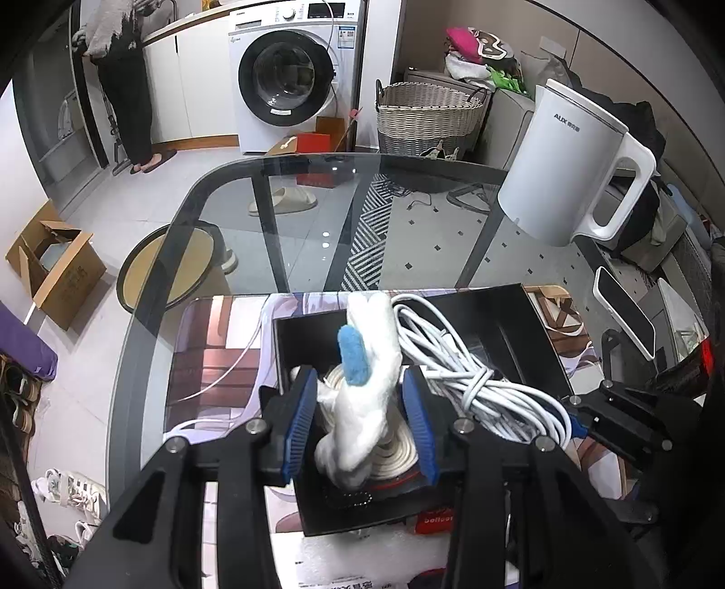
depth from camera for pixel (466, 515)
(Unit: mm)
About 44mm.

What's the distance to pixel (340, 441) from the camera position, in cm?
About 13.2cm.

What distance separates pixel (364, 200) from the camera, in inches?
About 16.5in.

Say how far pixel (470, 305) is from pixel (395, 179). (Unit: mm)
About 308mm.

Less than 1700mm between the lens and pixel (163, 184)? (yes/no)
Yes.

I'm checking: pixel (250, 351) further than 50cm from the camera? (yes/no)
No.

